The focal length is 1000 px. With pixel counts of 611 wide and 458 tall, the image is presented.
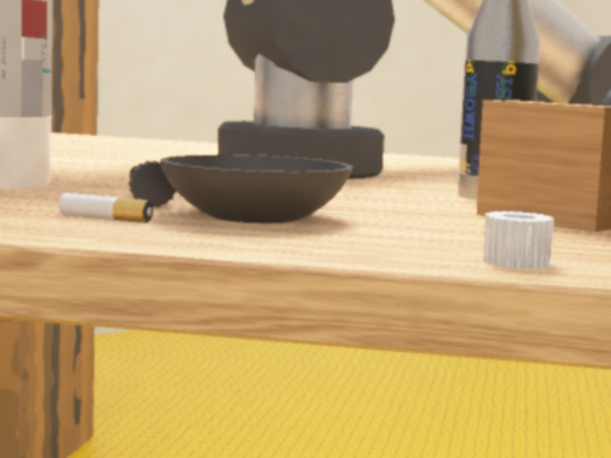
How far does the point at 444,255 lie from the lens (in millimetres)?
414

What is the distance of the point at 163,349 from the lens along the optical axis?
9.369ft

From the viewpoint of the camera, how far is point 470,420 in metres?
2.32

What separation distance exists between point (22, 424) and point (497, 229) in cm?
160.9

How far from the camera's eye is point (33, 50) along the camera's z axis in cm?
58.4

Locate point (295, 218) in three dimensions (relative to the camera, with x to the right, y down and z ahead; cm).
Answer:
(-0.5, -0.5, 48.7)

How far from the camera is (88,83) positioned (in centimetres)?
200.8

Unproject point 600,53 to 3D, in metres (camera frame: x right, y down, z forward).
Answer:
(0.264, -0.158, 0.877)

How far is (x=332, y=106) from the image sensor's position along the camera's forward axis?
2.396ft

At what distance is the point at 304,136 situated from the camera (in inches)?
27.59

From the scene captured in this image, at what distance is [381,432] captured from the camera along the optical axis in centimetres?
222.6

